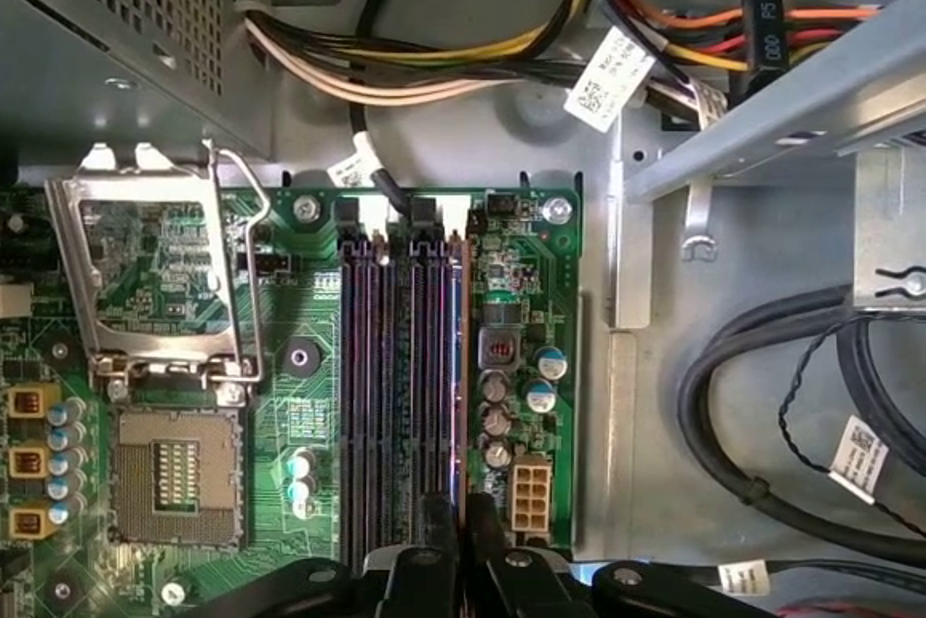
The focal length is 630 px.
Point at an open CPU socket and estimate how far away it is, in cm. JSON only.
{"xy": [178, 469], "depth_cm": 18.9}
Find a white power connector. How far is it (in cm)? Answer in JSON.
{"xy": [528, 495], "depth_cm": 17.2}
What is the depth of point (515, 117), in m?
0.188
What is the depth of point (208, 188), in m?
0.161
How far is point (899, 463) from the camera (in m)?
0.183
